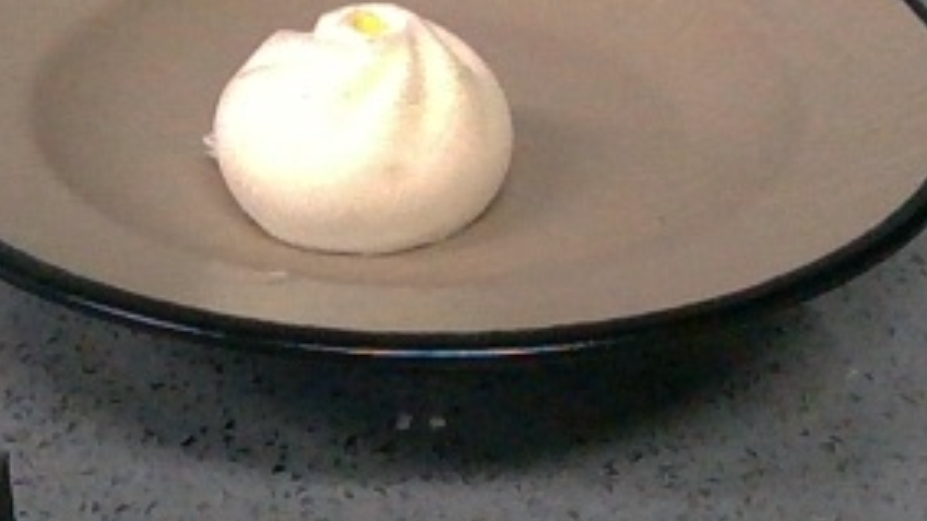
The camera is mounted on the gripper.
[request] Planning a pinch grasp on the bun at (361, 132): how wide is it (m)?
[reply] approximately 0.055 m
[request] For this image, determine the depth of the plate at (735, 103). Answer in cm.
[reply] approximately 29.5 cm
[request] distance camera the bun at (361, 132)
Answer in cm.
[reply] approximately 23.3 cm
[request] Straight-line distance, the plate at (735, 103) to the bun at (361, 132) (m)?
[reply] approximately 0.104 m
